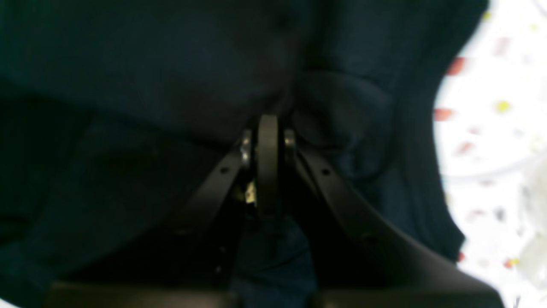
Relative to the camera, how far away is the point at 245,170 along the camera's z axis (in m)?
0.091

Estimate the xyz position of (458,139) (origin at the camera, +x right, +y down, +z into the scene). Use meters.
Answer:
(0.108, -0.009, 0.135)

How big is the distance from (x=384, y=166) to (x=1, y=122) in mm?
216

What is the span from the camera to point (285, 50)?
0.384ft

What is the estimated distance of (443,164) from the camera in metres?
0.136

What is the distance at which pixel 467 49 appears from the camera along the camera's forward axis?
0.125m

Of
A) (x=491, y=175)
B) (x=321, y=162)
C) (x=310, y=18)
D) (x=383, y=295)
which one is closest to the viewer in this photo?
(x=383, y=295)

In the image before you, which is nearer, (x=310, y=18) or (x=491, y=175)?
(x=310, y=18)

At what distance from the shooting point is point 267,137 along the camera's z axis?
9.9 centimetres

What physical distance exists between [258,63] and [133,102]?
69mm

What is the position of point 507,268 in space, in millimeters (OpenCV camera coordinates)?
(154, 76, 152)

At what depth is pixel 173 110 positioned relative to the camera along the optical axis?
0.124 m

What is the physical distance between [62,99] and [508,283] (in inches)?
11.64

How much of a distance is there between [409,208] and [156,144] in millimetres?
148

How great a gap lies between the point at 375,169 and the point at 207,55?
4.24 inches

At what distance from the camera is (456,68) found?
126 millimetres

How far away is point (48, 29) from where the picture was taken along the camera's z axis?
0.126 m

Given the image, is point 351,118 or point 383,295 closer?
point 383,295

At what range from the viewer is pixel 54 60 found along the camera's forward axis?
12.8 centimetres

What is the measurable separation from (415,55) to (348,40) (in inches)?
1.38

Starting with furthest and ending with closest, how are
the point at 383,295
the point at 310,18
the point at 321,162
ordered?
1. the point at 310,18
2. the point at 321,162
3. the point at 383,295

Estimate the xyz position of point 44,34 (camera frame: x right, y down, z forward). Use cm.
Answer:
(-12.7, -6.6, 12.7)
